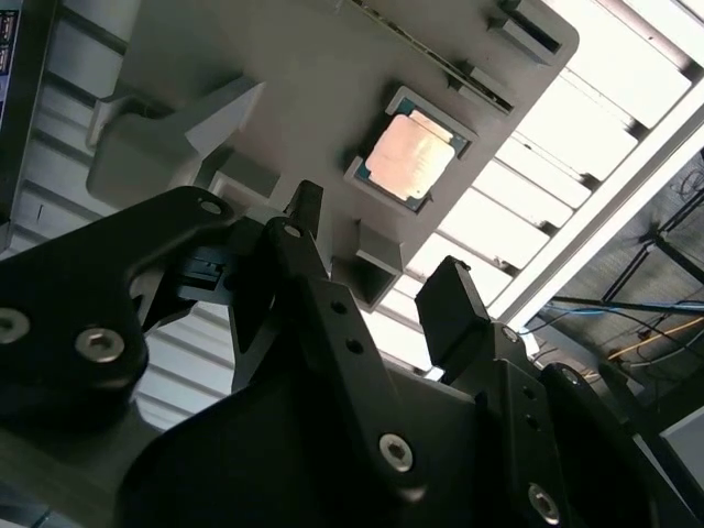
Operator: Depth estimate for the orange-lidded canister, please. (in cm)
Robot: Not in the image.
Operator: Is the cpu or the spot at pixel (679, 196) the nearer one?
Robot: cpu
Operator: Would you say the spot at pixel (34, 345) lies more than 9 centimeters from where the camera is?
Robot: No.
